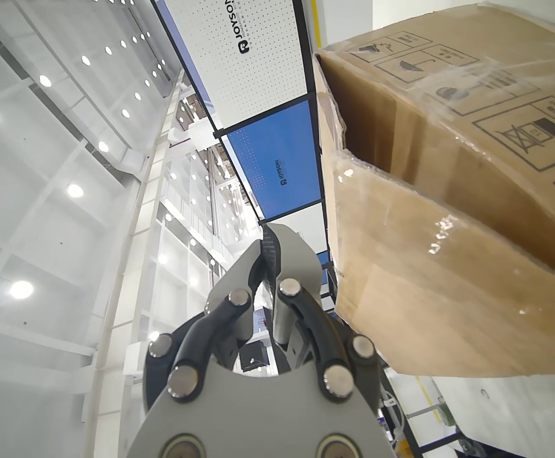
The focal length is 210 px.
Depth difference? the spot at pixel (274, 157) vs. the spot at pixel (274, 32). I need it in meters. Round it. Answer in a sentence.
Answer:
The distance from the camera to the spot at pixel (274, 157) exceeds that to the spot at pixel (274, 32) by 0.8 m.
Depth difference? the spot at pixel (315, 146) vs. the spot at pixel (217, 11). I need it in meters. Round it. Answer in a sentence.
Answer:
The distance from the camera to the spot at pixel (315, 146) exceeds that to the spot at pixel (217, 11) by 0.9 m.
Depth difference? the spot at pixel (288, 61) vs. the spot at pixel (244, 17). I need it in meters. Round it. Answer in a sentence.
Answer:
The distance from the camera to the spot at pixel (288, 61) exceeds that to the spot at pixel (244, 17) by 0.3 m.
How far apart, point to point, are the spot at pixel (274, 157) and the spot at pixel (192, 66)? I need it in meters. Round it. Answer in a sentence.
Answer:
The distance separating the spot at pixel (274, 157) and the spot at pixel (192, 66) is roughly 1.2 m.
